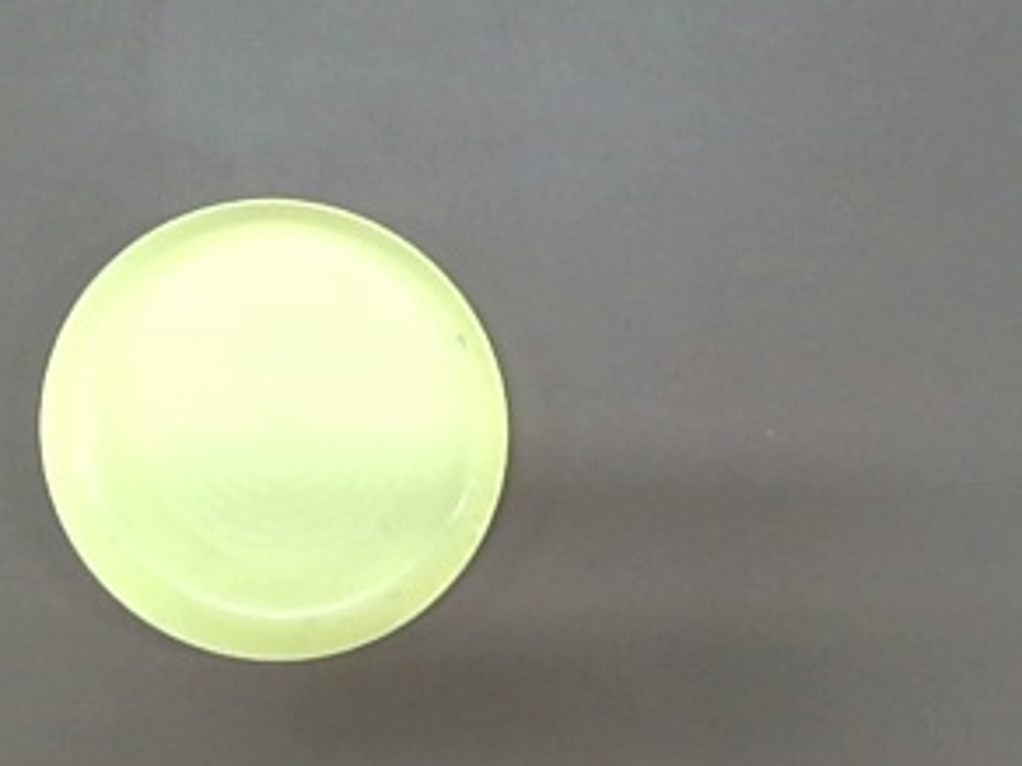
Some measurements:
From this vantage point, how far off is the yellow plate located at column 274, row 431? Answer in meters. Answer: Approximately 0.555 m
Can I get the width of the yellow plate located at column 274, row 431? Answer in meters. Answer: Approximately 0.188 m
